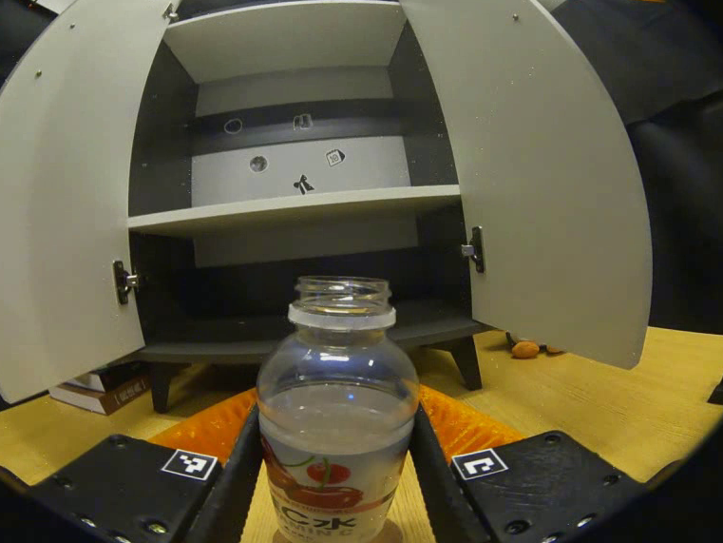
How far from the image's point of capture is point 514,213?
26.5 centimetres

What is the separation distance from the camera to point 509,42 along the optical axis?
0.173m

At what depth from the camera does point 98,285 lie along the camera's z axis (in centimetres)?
23.8

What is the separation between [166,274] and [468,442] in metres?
0.482

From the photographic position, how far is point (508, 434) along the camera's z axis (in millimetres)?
91

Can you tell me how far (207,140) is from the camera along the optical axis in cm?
54.5

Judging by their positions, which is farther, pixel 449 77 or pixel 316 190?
pixel 316 190

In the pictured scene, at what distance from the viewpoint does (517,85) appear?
0.645ft

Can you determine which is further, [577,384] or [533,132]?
[577,384]

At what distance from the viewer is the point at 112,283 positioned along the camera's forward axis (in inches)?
10.44

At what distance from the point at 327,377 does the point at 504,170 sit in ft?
0.890

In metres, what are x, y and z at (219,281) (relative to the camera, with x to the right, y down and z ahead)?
(-0.279, 0.025, 0.563)

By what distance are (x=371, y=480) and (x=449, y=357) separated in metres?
0.497

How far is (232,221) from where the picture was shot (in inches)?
14.89

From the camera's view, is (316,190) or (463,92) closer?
(463,92)

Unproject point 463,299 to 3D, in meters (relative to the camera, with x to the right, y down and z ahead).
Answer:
(0.144, 0.046, 0.420)

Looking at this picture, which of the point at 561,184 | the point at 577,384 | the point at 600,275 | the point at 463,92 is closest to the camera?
the point at 600,275

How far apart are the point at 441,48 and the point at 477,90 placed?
0.383ft

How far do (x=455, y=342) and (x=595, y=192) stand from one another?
297mm

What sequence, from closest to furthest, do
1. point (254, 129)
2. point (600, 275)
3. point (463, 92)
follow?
1. point (600, 275)
2. point (463, 92)
3. point (254, 129)

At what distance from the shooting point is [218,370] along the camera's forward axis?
1.788 feet

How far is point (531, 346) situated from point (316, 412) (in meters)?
0.500

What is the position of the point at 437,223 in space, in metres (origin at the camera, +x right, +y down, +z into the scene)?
(0.123, -0.087, 0.479)
